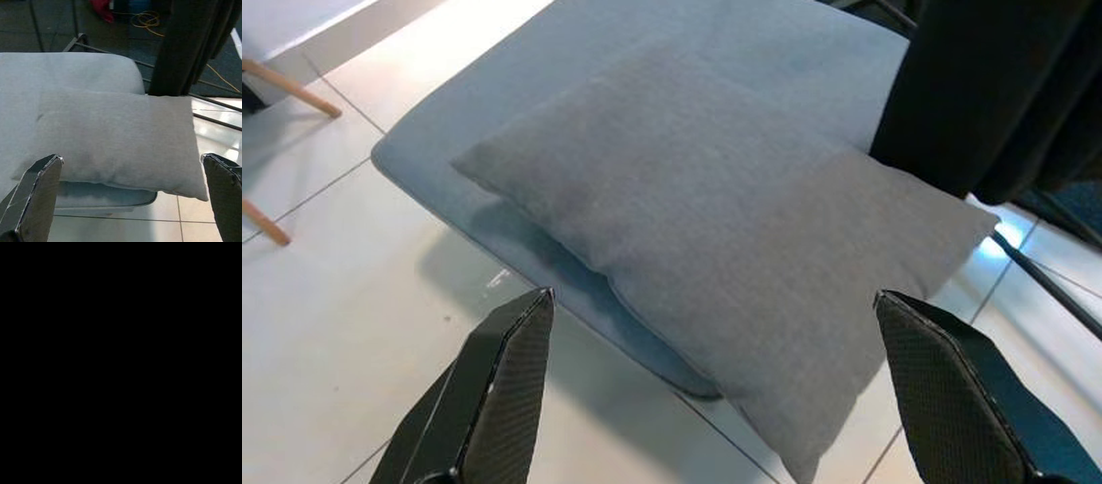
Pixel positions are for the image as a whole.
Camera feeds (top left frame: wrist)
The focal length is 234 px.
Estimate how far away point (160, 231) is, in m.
0.86
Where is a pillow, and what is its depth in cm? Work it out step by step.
Pixel: (115, 145)
Opposite edges: (35, 130), (197, 148)
Size in the image = sqrt((197 - 35)^2 + (148 - 130)^2) = 163 px
True size ≈ 36.9 cm
Distance from the camera = focal length * true size / size in the image = 234 * 36.9 / 163 = 53.0 cm
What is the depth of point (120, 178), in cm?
49.3
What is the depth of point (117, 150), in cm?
49.0
